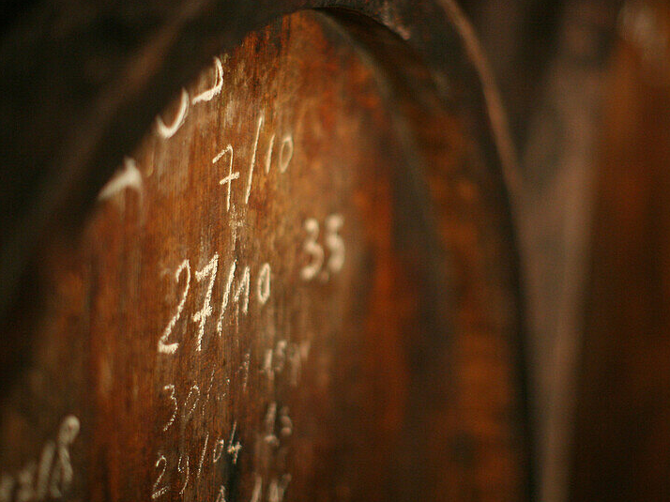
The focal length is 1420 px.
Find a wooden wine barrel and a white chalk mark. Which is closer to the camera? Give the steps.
Wooden wine barrel: pixel (604, 213), depth ≈ 133.8 cm
White chalk mark: pixel (206, 297), depth ≈ 80.7 cm
Depths: 80.7 < 133.8
Closer: white chalk mark
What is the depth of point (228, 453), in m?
0.852
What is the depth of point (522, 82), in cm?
122.5
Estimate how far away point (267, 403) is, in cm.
89.0
